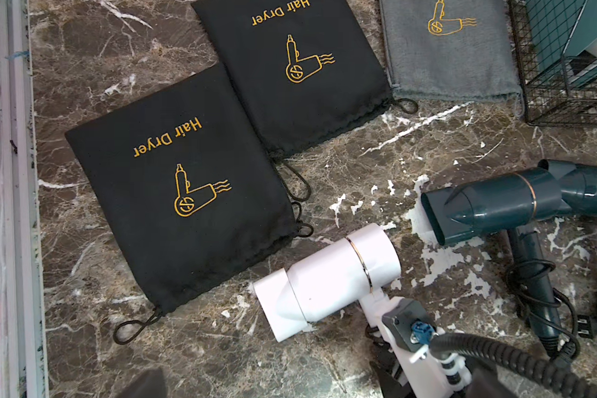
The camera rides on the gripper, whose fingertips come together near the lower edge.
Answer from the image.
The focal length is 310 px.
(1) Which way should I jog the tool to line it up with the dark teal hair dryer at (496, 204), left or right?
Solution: Right.
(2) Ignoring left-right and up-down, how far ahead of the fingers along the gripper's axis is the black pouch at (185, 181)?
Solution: About 30.9 centimetres.
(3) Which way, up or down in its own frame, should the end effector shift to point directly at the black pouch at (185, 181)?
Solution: Down.
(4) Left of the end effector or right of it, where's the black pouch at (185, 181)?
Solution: Left.
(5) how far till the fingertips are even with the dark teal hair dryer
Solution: About 27.6 centimetres.
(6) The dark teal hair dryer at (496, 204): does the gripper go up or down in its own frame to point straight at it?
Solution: Down.
